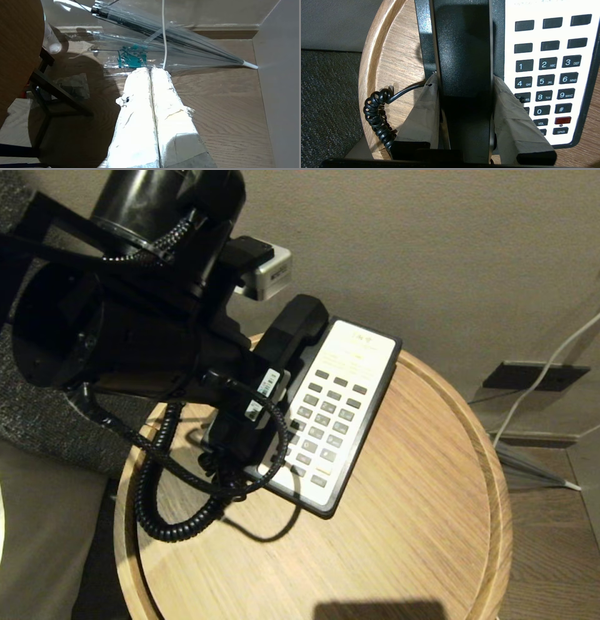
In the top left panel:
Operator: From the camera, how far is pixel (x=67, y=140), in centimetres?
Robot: Its depth is about 67.5 centimetres.
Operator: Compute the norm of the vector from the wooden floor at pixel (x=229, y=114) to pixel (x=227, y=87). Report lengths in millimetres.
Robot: Around 97 millimetres, point to point.
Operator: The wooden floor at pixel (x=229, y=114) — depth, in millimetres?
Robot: It's about 728 millimetres away.
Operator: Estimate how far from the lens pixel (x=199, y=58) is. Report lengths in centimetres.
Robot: Maybe 73.2 centimetres.
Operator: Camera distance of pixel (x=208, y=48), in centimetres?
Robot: Somewhere near 71.2 centimetres.
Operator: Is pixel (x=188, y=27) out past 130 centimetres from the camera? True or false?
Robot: False.
